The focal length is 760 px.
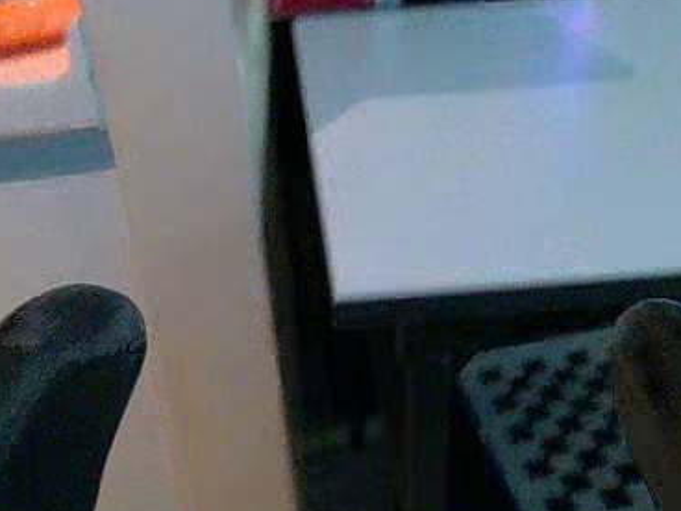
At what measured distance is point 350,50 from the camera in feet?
2.607

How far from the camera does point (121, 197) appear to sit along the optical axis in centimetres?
50.3

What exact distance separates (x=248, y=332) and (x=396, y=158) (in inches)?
6.64

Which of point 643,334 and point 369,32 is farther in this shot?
point 369,32

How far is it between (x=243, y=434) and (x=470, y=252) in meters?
0.297

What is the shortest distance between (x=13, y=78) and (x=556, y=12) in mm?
634

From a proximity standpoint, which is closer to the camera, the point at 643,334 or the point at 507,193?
the point at 643,334

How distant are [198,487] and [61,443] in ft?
2.005

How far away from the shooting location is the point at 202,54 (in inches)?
18.01

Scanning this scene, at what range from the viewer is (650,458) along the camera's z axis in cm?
9.5

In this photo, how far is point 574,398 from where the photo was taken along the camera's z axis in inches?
37.74

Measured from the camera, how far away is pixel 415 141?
55.4 centimetres

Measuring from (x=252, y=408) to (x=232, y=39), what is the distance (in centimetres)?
29.3

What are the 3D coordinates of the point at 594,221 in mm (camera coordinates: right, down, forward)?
(144, -19, 432)

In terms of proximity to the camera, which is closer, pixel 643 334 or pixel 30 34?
pixel 643 334

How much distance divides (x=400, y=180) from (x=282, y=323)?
0.203m

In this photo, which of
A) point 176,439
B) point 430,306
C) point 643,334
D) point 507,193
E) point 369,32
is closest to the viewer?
point 643,334

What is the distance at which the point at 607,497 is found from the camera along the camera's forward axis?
83.1cm

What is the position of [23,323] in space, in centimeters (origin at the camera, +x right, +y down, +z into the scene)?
(-3.5, 0.7, 8.2)

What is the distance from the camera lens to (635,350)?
97 millimetres

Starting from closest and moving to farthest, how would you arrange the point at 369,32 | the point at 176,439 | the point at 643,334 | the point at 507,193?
the point at 643,334 < the point at 507,193 < the point at 176,439 < the point at 369,32

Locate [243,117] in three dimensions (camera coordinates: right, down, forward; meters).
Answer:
(-0.061, -0.087, 0.479)

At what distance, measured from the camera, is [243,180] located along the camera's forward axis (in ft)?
1.641
